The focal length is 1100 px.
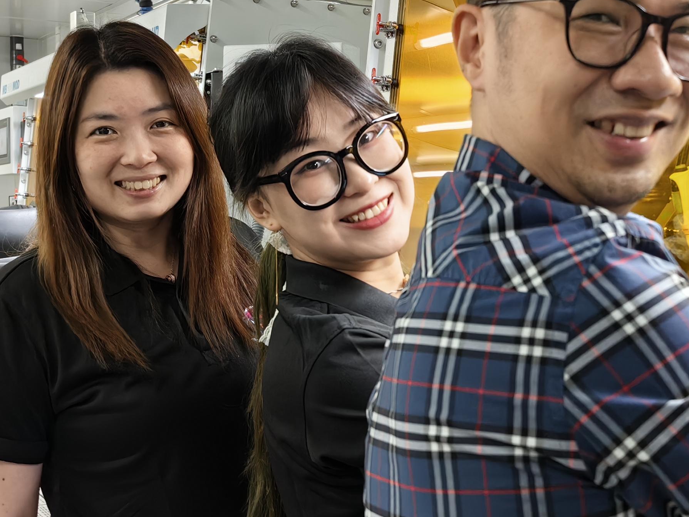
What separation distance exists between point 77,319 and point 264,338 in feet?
1.02

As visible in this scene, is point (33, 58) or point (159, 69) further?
point (33, 58)

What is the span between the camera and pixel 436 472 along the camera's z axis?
3.10 feet

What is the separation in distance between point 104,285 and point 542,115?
1025 millimetres

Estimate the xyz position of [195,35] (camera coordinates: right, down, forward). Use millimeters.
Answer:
(-613, -931, 4736)

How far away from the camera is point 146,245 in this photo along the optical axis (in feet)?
6.33

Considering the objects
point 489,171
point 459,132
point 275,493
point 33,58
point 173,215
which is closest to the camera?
point 489,171

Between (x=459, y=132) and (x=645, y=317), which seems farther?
(x=459, y=132)

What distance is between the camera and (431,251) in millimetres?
1035

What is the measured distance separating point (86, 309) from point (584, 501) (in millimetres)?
1066

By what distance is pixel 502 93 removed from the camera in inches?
41.1

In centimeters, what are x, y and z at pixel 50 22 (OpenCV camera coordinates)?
(-283, -230, 1123)

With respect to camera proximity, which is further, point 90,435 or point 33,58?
point 33,58

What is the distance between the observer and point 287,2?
4163 mm

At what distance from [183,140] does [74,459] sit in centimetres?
54

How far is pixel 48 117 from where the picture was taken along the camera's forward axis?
6.11ft

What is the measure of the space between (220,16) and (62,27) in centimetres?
776

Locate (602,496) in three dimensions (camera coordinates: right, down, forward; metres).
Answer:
(0.21, 0.20, 0.88)

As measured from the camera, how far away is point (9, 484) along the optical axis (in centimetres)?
178

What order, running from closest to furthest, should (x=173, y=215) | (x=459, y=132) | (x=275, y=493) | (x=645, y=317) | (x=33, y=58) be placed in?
(x=645, y=317) → (x=275, y=493) → (x=173, y=215) → (x=459, y=132) → (x=33, y=58)

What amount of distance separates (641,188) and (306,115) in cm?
74

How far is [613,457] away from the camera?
84cm

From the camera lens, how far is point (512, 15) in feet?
3.41
